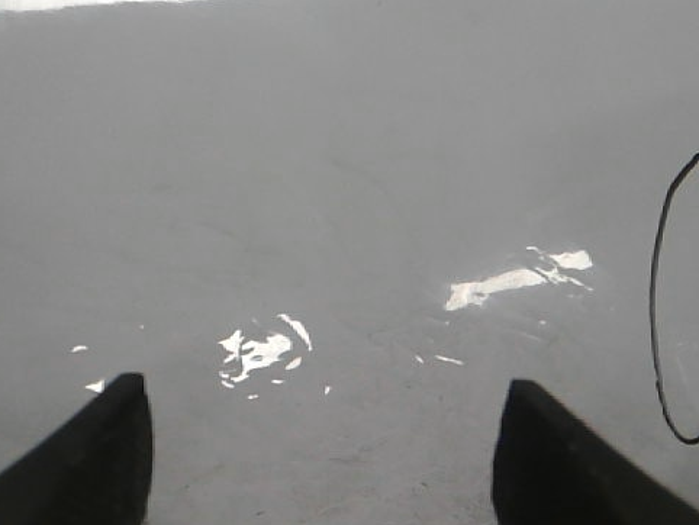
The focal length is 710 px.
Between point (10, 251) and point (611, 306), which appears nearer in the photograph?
point (10, 251)

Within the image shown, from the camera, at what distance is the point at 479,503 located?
23.5 centimetres

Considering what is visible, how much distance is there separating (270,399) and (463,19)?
14.5 cm

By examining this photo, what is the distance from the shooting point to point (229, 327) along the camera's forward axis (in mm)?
209

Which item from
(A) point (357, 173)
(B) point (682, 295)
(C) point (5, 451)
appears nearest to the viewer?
(C) point (5, 451)

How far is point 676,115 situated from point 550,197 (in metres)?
0.07

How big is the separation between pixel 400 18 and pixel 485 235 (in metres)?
0.08

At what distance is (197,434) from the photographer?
20.3 centimetres

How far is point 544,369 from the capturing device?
249 mm

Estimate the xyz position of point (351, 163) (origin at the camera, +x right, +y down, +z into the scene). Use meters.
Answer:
(0.001, -0.032, 0.227)

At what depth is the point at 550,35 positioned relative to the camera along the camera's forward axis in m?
0.26

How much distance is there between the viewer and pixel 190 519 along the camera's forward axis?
200mm

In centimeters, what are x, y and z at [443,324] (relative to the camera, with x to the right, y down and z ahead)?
(3.0, 2.0, 23.5)

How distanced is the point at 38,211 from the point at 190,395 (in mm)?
65

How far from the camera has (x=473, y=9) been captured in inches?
9.86

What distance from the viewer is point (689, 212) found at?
284 millimetres

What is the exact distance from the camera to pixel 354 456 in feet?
0.72

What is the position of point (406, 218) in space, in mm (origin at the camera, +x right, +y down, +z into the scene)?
(19, -14, 233)

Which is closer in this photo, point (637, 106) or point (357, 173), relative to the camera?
point (357, 173)

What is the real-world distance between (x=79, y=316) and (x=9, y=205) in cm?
3.5

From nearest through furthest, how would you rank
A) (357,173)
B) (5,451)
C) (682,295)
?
1. (5,451)
2. (357,173)
3. (682,295)

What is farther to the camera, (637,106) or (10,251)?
(637,106)

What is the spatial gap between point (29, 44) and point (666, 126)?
23.1cm
